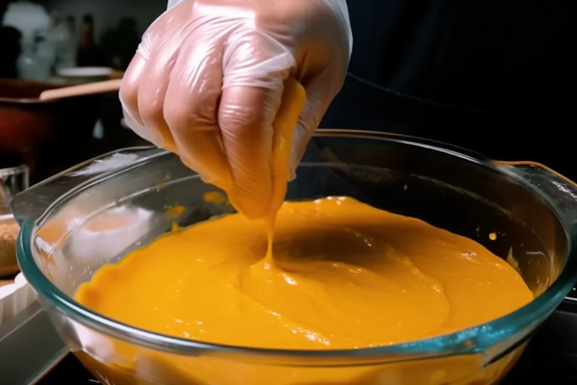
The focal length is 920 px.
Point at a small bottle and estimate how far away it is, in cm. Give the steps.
Pixel: (87, 44)
Edges: (87, 66), (88, 14)
Size in the image = sqrt((88 - 87)^2 + (66 - 14)^2) = 52 px
Physical size: about 13.0 cm
Distance from the camera = focal length * physical size / size in the image = 920 * 13.0 / 52 = 230.0 cm
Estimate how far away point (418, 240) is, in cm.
137.3
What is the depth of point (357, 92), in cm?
150.5
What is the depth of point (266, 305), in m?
1.178
